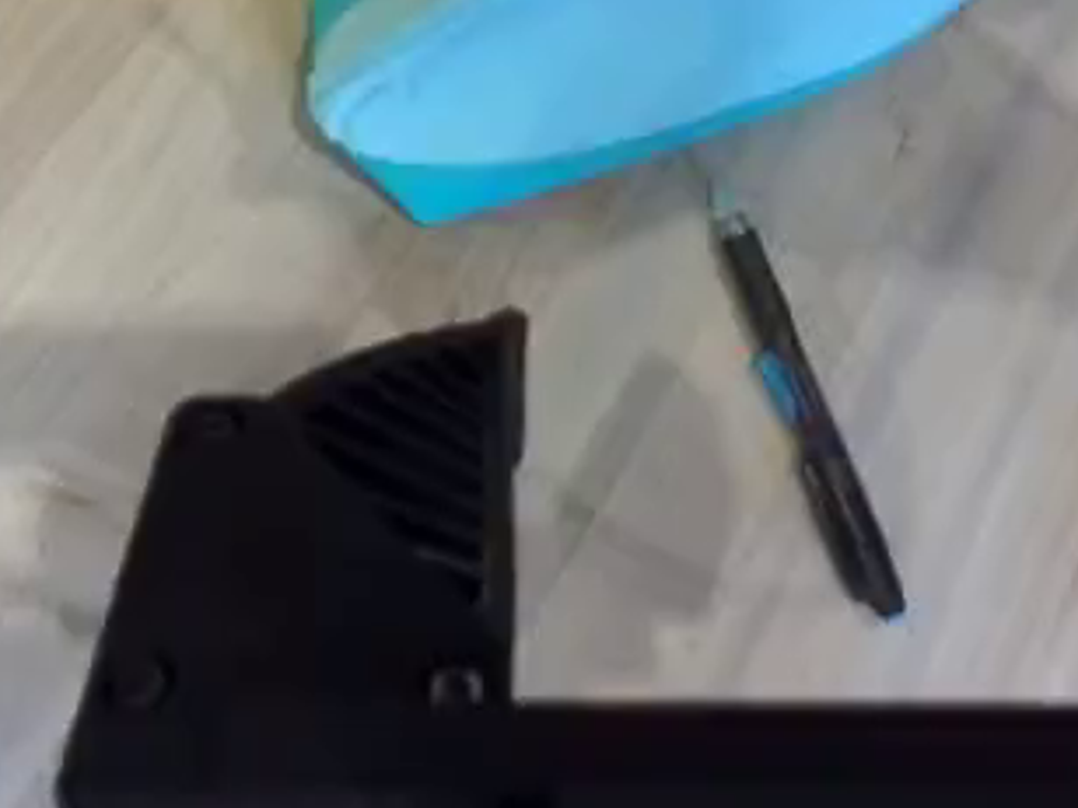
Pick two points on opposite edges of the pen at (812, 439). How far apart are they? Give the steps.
True size: about 13.7 cm
Edge pixels: (714, 202), (886, 616)
Size in pixels = sqrt((886 - 714)^2 + (616 - 202)^2) = 448 px
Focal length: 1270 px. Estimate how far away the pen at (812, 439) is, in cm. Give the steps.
Distance = focal length * true size / size in pixels = 1270 * 13.7 / 448 = 38.8 cm
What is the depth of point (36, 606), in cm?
32.0
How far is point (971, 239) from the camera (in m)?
0.434
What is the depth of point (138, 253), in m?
0.343
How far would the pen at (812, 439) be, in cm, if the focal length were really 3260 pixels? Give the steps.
Distance = focal length * true size / size in pixels = 3260 * 13.7 / 448 = 99.7 cm
